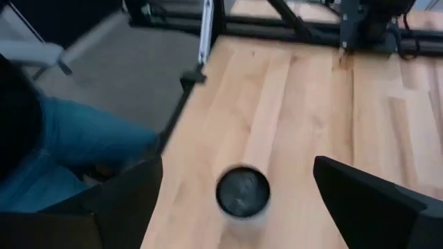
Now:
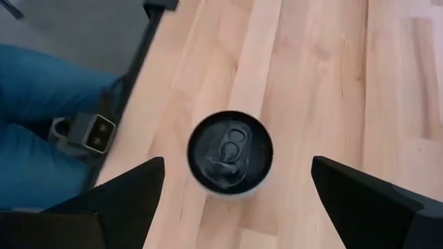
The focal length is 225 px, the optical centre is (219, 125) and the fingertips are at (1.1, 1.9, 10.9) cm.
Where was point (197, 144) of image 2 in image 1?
[223, 186]
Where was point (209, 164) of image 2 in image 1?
[230, 199]
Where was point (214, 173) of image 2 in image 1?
[232, 205]
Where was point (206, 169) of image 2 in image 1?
[227, 203]
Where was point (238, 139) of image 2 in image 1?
[249, 184]
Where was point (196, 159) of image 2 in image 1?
[221, 196]
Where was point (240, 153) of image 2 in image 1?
[250, 193]
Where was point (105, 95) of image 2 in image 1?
[148, 147]
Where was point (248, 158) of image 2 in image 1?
[254, 196]
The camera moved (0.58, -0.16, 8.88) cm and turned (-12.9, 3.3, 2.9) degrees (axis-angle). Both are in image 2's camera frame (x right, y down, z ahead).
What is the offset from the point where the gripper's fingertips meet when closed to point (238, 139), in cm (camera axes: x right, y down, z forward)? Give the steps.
Match in image 1: (249, 184)
Lens distortion: small
Without the rotation = (249, 184) rotated by (12.9, -3.3, -2.9) degrees = (237, 131)
Disparity in y = 131 - 139 = -8 px, too small to triangulate
Depth ~ 14.6 cm
Right of the camera = (x - centre x) * depth / focal length = (238 - 219) * 14.6 / 225 = 1.2 cm
Down from the camera = (y - centre y) * depth / focal length = (139 - 125) * 14.6 / 225 = 0.9 cm
From the fingertips = (right, down, depth) - fingertips = (1.2, 0.9, 14.6) - (1.1, 1.9, 10.9) = (0.1, -1.0, 3.7) cm
Is that point where the fingertips would close? no
